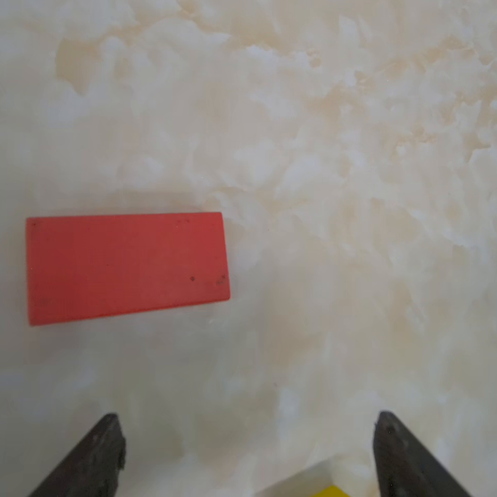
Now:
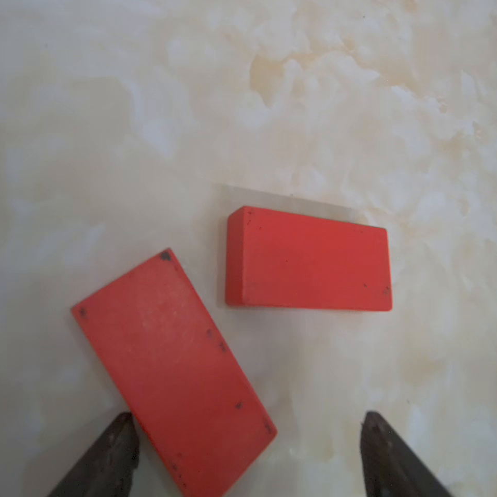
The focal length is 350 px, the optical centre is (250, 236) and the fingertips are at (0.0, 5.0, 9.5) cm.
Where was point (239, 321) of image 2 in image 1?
[57, 334]
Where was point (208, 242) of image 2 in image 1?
[10, 258]
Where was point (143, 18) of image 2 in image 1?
out of view
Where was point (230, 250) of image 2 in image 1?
[28, 265]
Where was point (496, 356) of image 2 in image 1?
[385, 319]
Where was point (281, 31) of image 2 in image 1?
[96, 5]
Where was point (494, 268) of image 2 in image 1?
[382, 228]
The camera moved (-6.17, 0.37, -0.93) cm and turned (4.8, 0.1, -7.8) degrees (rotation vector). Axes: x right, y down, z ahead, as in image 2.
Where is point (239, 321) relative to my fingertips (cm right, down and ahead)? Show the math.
Same point in image 1: (57, 334)
Lens distortion: small
Corrected for the turn = (57, 334) rotated by (-4.8, -0.1, 7.8) degrees = (38, 338)
Shift in x = 38 − 239 = -201 px
Pixels from centre = 38 − 250 = -212 px
Depth = (focal length × move right − pixels from centre × move ahead) ÷ shift = (350 × (-6.17) − (-212) × (-0.93)) ÷ (-201) = (-2159.5 − 197.16) ÷ (-201) = -2356.66 ÷ (-201) = 11.7 cm
Right of the camera = (x − centre x) × depth ÷ focal length = (239 − 250) × 11.7 ÷ 350 = -0.4 cm
Down from the camera = (y − centre y) × depth ÷ focal length = (321 − 236) × 11.7 ÷ 350 = 2.8 cm
From the fingertips = (right, down, depth) − fingertips = (-0.4, 2.8, 11.7) − (0.0, 5.0, 9.5) = (-0.4, -2.2, 2.2) cm
Between the fingers? no
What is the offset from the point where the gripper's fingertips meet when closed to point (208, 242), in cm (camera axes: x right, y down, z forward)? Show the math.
Same point in image 1: (10, 258)
Lens distortion: small
Corrected for the turn = (10, 258) rotated by (-4.8, -0.1, 7.8) degrees = (5, 254)
Shift in x = 5 − 208 = -203 px
Pixels from centre = 5 − 250 = -245 px
Depth = (focal length × move right − pixels from centre × move ahead) ÷ shift = (350 × (-6.17) − (-245) × (-0.93)) ÷ (-203) = (-2159.5 − 227.85) ÷ (-203) = -2387.35 ÷ (-203) = 11.8 cm
Right of the camera = (x − centre x) × depth ÷ focal length = (208 − 250) × 11.8 ÷ 350 = -1.4 cm
Down from the camera = (y − centre y) × depth ÷ focal length = (242 − 236) × 11.8 ÷ 350 = 0.2 cm
From the fingertips = (right, down, depth) − fingertips = (-1.4, 0.2, 11.8) − (0.0, 5.0, 9.5) = (-1.4, -4.8, 2.3) cm
Between the fingers? no
